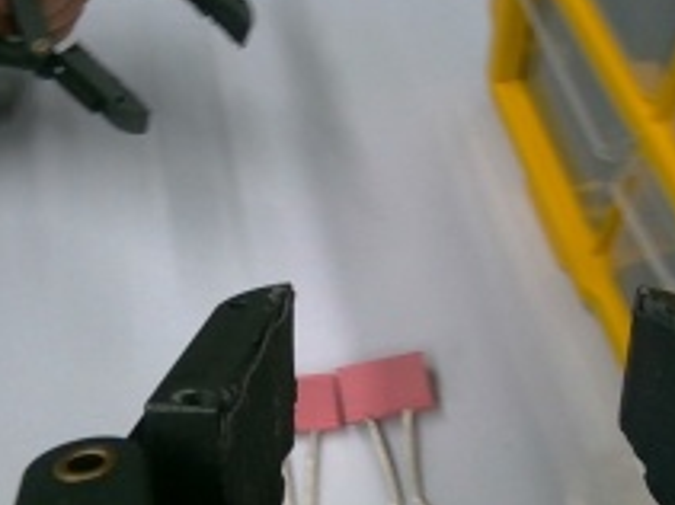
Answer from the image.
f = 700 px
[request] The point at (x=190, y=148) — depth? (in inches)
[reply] 16.5 inches
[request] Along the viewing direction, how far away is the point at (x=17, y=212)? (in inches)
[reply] 15.8 inches
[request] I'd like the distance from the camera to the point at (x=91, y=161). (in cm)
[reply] 41.8 centimetres
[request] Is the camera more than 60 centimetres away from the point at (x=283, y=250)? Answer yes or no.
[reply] no
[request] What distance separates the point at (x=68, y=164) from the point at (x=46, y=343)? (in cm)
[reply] 11.3 centimetres
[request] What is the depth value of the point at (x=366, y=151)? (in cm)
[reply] 40.8 centimetres
